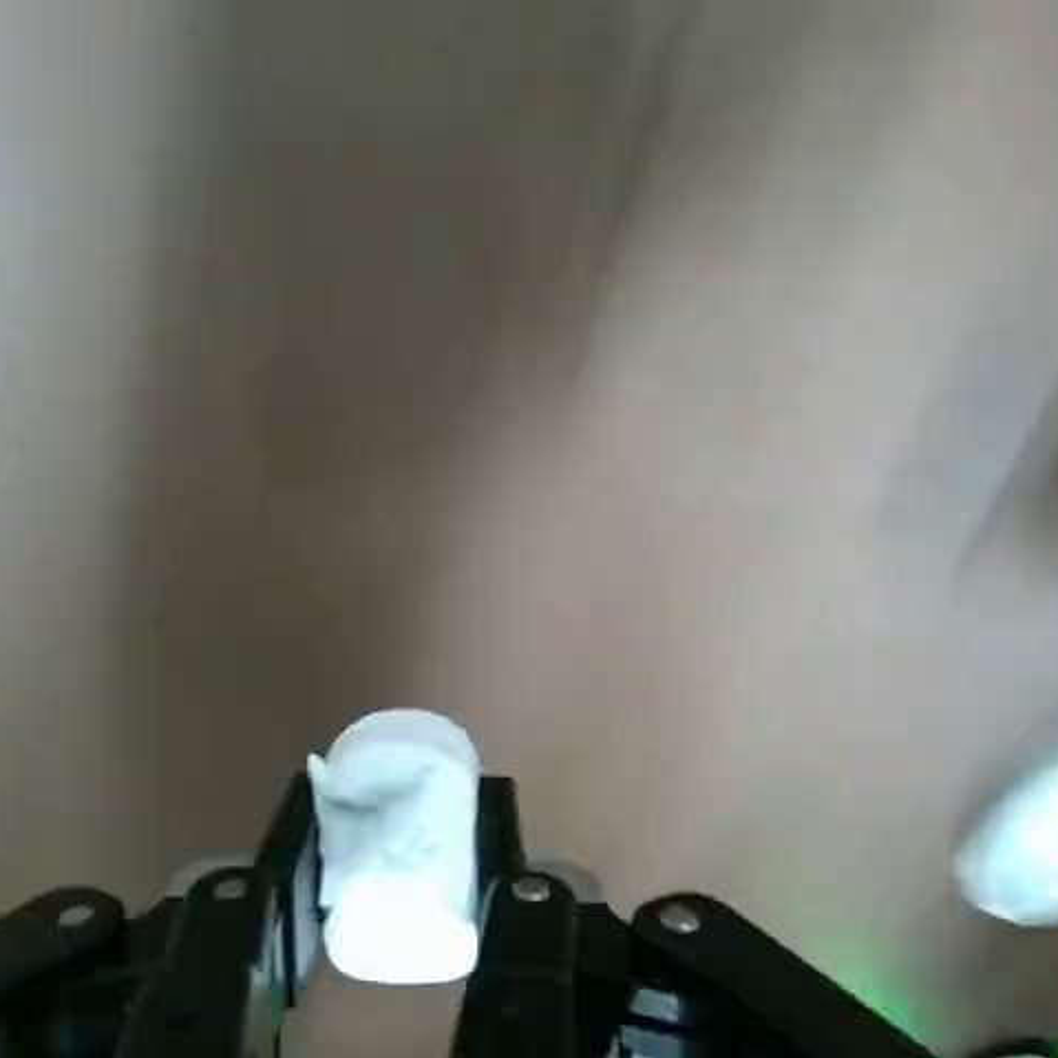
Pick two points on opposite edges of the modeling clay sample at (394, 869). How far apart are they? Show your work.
Real size ≈ 4.5 cm
Opposite edges: (394, 710), (394, 984)
Apparent size = 984 − 710 = 274 px
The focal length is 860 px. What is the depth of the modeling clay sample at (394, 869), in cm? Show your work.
Depth = focal length × real size ÷ apparent size = 860 × 4.5 ÷ 274 = 14.1 cm
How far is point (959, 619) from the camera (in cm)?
46.8
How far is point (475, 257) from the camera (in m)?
0.33
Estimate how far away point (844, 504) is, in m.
0.42
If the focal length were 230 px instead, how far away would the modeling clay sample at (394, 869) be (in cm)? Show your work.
Depth = focal length × real size ÷ apparent size = 230 × 4.5 ÷ 274 = 3.8 cm
